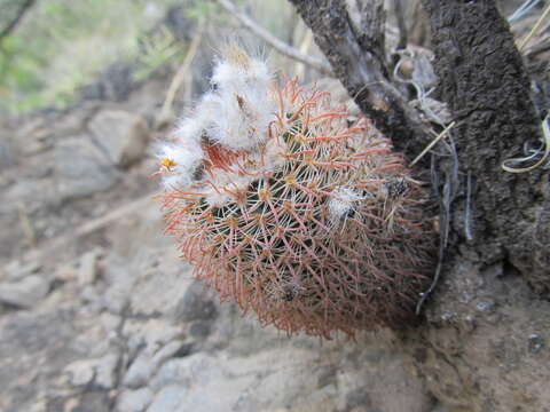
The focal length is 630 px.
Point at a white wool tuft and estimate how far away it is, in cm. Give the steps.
Position in the image: (238, 104)
Opposite edges: (234, 149), (250, 60)
Size in pixels = sqrt((250 - 234)^2 + (149 - 60)^2) = 90 px
Real size ≈ 2.7 cm
Depth = focal length * real size / size in pixels = 630 * 2.7 / 90 = 18.9 cm
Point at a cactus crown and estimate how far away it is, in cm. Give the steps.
Position in the image: (295, 206)
Opposite edges: (196, 110), (409, 318)
Size in pixels = sqrt((409 - 196)^2 + (318 - 110)^2) = 298 px
Real size ≈ 8.9 cm
Depth = focal length * real size / size in pixels = 630 * 8.9 / 298 = 18.8 cm
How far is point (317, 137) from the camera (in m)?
0.18
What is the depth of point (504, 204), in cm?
18.9
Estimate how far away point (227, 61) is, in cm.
19.4
